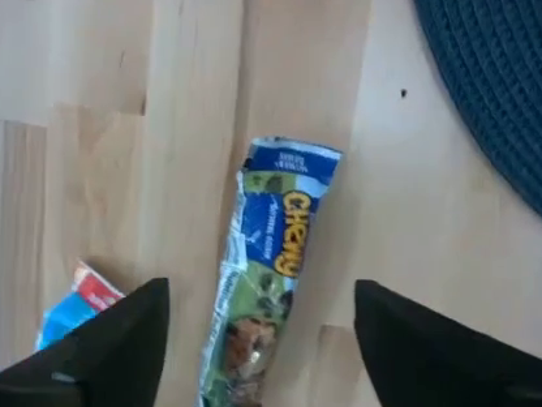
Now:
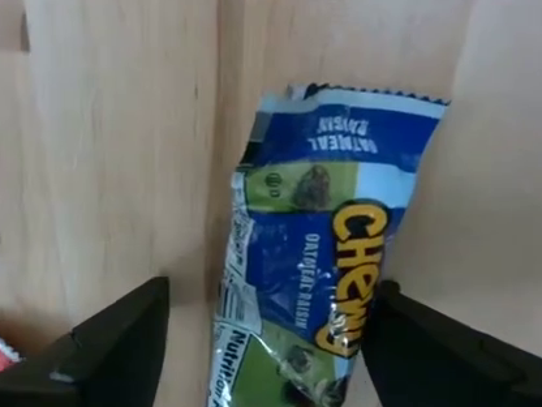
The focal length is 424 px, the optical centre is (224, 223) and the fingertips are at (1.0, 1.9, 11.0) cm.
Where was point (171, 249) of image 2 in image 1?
[202, 223]
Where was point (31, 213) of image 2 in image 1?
[127, 199]
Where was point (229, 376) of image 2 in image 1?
[227, 295]
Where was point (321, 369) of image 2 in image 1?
[277, 286]
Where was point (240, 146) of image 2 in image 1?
[242, 162]
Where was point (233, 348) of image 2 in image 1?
[230, 279]
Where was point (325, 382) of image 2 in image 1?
[279, 295]
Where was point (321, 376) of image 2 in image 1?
[277, 290]
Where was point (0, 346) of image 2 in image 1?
[95, 274]
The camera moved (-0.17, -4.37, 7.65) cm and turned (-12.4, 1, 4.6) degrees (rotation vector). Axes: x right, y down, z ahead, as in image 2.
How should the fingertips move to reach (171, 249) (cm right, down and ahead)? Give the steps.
Same point in image 1: (202, 223)
Lens distortion: small
Corrected for the turn = (202, 223) rotated by (12.4, -1, -4.6) degrees = (190, 132)
Shift in y = 132 - 249 = -117 px
Pixels from centre = 132 - 223 = -91 px
Depth = (focal length · move down - pixels from centre · move ahead) / shift = (424 · (-4.37) - (-91) · 7.65) / (-117) = (-1852.88 - (-696.15)) / (-117) = -1156.73 / (-117) = 9.9 cm
Right of the camera = (x - centre x) · depth / focal length = (171 - 224) · 9.9 / 424 = -1.2 cm
Down from the camera = (y - centre y) · depth / focal length = (249 - 223) · 9.9 / 424 = 0.6 cm
Offset = (right, down, depth) - fingertips = (-1.2, 0.6, 9.9) - (1.0, 1.9, 11.0) = (-2.2, -1.3, -1.1) cm
Is that point where the fingertips would close? maybe
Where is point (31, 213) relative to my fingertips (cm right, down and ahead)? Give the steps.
Same point in image 1: (127, 199)
Lens distortion: small
Corrected for the turn = (127, 199) rotated by (12.4, -1, -4.6) degrees = (110, 113)
Shift in y = 113 - 213 = -100 px
Pixels from centre = 113 - 223 = -110 px
Depth = (focal length · move down - pixels from centre · move ahead) / shift = (424 · (-4.37) - (-110) · 7.65) / (-100) = (-1852.88 - (-841.5)) / (-100) = -1011.38 / (-100) = 10.1 cm
Right of the camera = (x - centre x) · depth / focal length = (31 - 224) · 10.1 / 424 = -4.6 cm
Down from the camera = (y - centre y) · depth / focal length = (213 - 223) · 10.1 / 424 = -0.2 cm
Offset = (right, down, depth) - fingertips = (-4.6, -0.2, 10.1) - (1.0, 1.9, 11.0) = (-5.6, -2.1, -0.9) cm
Is that point where the fingertips would close? no
